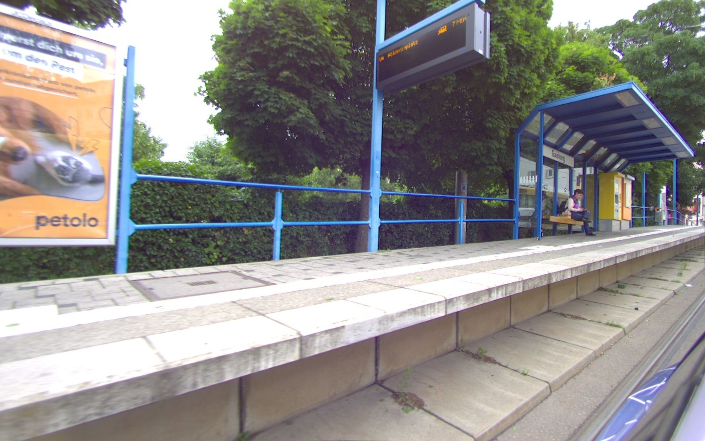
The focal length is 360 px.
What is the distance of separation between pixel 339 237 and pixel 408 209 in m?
2.58

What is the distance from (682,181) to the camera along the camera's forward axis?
24629 mm

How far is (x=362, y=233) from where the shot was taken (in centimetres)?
874

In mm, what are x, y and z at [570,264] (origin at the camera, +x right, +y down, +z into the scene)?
(2495, 512, 4077)

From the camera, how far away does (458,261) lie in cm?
434

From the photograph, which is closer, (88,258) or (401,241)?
(88,258)

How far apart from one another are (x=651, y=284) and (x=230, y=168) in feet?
37.9

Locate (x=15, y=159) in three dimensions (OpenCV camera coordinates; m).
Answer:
(-2.69, -0.44, 2.95)

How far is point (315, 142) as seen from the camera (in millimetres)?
7306

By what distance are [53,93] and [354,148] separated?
515cm

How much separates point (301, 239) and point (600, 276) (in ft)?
19.7

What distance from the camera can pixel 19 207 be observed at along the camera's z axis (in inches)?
117

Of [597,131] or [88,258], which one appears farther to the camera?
[597,131]

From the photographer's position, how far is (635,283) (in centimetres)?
728

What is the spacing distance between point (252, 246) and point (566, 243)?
19.6 feet

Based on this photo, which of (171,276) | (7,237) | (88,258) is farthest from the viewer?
(171,276)

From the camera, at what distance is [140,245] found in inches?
238

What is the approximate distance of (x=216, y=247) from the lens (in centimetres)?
696

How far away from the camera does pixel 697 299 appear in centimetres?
643

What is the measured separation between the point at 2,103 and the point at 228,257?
4.55 meters

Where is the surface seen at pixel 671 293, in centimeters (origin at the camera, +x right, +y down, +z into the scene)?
(582, 133, 657)

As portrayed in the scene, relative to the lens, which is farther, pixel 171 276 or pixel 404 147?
pixel 404 147

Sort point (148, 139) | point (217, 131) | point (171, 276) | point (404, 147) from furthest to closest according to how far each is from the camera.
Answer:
1. point (148, 139)
2. point (404, 147)
3. point (217, 131)
4. point (171, 276)
